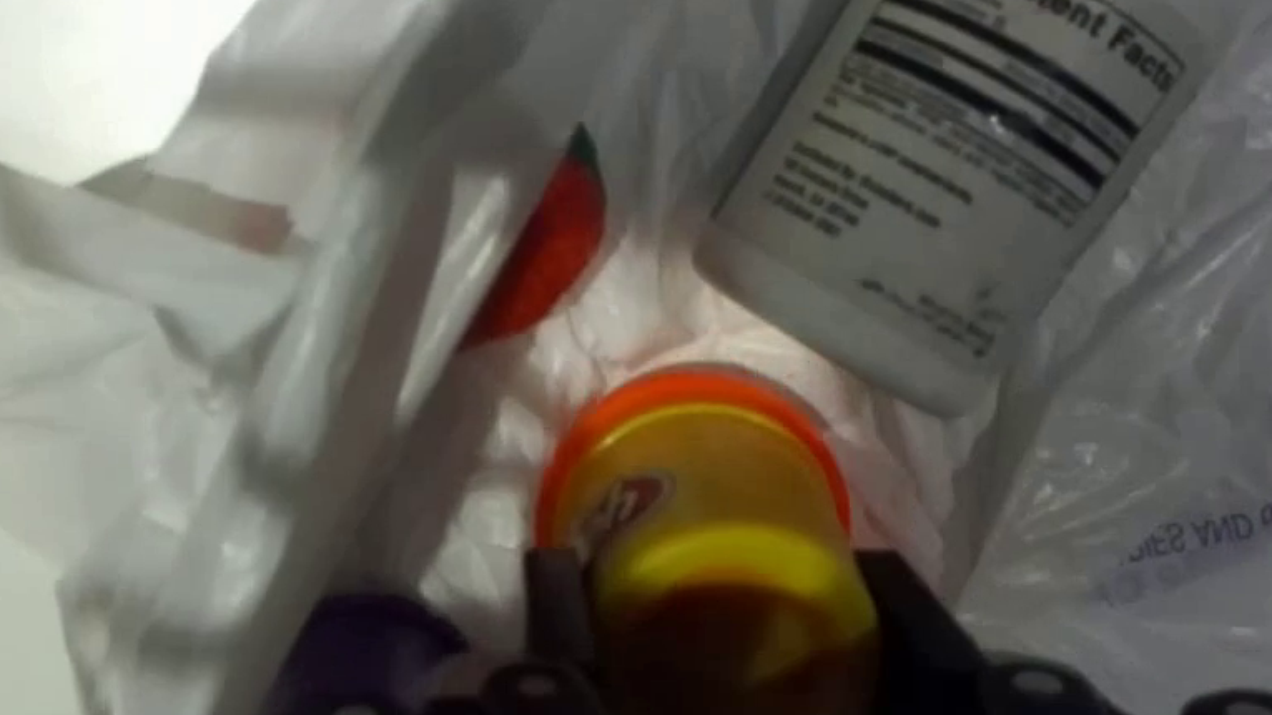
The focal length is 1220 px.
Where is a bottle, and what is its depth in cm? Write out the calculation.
Pixel: (973, 128)
Edges: (841, 16), (1124, 194)
Size in pixels = √((1124 - 841)² + (194 - 16)²) = 334 px
Actual size ≈ 4.2 cm
Depth = focal length · actual size / size in pixels = 1220 · 4.2 / 334 = 15.3 cm
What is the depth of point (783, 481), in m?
0.165
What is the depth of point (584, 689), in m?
0.127
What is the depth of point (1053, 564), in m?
0.205
